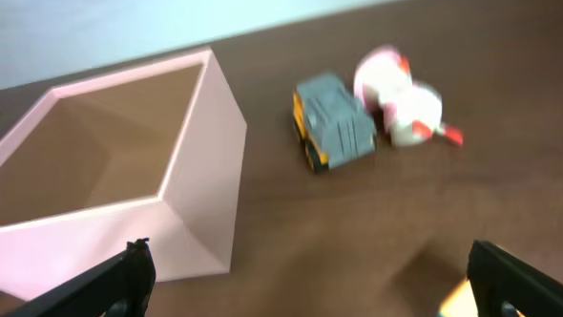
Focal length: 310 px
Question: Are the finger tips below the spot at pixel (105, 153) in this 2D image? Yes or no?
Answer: Yes.

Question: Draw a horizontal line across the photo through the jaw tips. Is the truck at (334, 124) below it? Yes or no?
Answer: No.

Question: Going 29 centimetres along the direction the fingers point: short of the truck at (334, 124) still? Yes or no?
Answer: No.

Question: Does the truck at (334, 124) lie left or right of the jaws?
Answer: Right.

